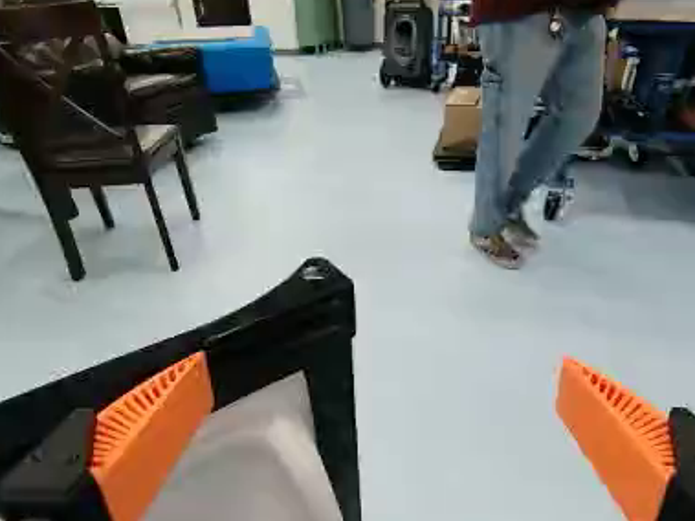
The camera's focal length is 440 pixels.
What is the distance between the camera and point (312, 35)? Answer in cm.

664.1 cm

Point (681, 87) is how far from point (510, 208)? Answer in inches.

42.6 in

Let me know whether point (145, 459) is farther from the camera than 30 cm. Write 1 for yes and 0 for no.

0

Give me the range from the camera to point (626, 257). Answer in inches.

65.3 in

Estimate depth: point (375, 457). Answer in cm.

99.8 cm

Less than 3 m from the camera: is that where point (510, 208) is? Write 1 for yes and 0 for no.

1

